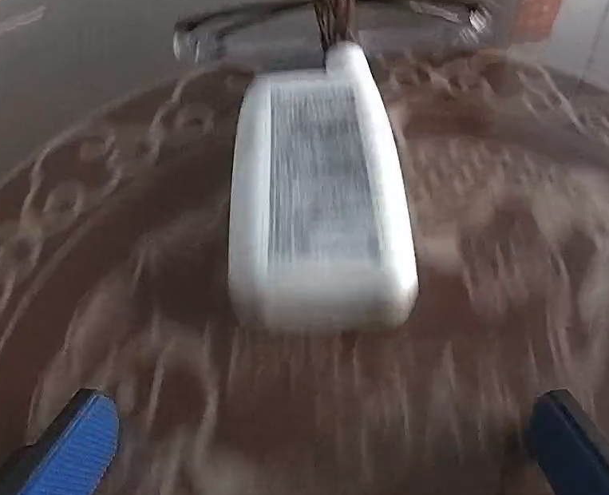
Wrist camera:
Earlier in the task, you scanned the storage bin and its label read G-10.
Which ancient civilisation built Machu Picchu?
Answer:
The Inca
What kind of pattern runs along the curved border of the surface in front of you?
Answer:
Looping swirls and circles
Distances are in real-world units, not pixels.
Length of the straight line joining the spot at 576,125 and the spot at 141,416?
Answer:
They're about 19.5 cm apart.
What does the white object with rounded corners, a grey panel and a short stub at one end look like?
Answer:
A remote or key fob
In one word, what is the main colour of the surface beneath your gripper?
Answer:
Brown
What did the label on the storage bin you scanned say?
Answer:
The storage bin's label said G-10.
Tell me if the white remote seen at 322,196 is beyond 20 cm from the camera. Write 1 for yes and 0 for no.
Answer:
0
In three-dimensional space, how far apart are the spot at 267,394 and the white remote seen at 322,196?
Answer:
~5.4 cm
